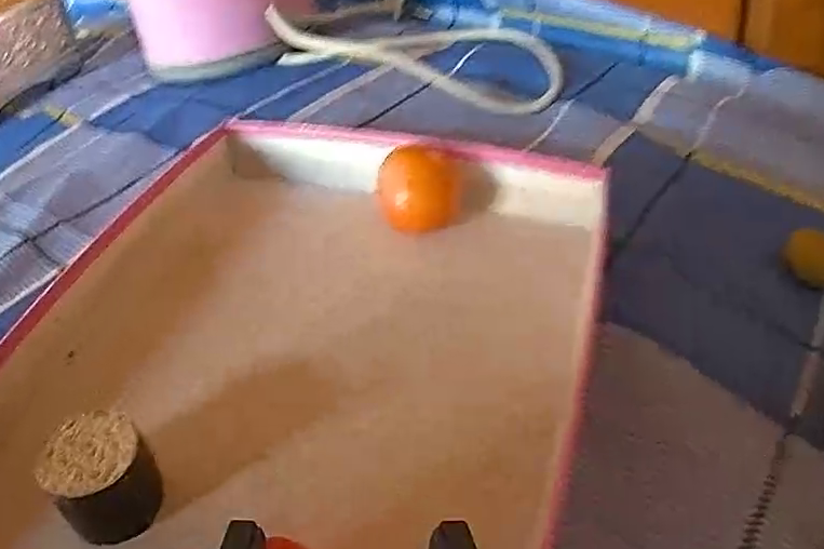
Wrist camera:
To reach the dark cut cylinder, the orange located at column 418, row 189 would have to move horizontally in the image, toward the left.
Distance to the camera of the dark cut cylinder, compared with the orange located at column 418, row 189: closer.
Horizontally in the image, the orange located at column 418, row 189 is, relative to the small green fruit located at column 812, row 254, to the left.
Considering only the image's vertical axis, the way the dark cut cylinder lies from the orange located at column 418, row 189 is down.
